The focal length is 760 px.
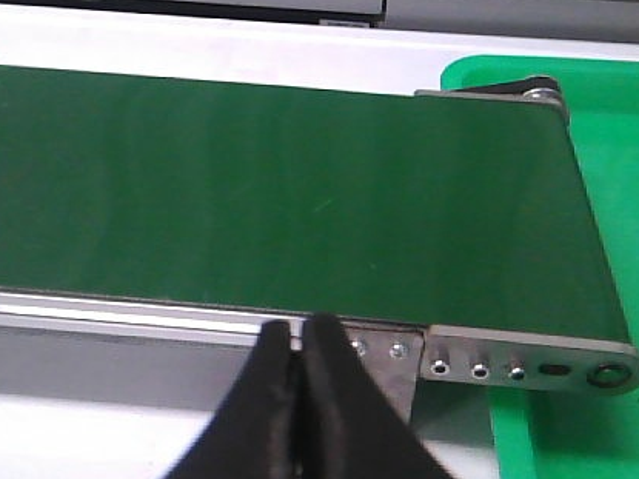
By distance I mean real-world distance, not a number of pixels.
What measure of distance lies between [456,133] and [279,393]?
11.74 inches

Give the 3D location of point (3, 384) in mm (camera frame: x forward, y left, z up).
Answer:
(339, 139, -63)

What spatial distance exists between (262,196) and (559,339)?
0.135 metres

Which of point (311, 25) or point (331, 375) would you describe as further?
point (311, 25)

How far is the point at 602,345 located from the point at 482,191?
0.089 metres

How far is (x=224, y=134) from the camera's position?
363 mm

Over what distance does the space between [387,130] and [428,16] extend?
9.30 inches

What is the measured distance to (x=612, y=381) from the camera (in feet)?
0.955

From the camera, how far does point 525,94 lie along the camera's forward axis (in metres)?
0.399

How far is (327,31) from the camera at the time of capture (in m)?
0.563

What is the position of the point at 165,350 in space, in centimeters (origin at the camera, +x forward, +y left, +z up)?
(33.7, 6.7, -4.8)

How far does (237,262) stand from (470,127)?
0.144 metres

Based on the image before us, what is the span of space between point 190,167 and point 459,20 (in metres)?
0.312

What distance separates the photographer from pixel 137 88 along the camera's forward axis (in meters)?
0.386

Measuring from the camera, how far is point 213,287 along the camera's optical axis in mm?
296

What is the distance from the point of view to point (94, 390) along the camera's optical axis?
0.339m

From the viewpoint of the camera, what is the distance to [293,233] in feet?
1.044

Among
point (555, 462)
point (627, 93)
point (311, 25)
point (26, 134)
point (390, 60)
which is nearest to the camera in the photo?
point (555, 462)

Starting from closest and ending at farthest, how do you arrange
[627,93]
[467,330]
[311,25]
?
[467,330] → [627,93] → [311,25]

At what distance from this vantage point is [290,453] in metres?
0.083

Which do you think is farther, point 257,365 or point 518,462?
point 518,462

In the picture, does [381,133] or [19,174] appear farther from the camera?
[381,133]

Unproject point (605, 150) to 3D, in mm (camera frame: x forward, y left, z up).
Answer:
(475, -178, 56)
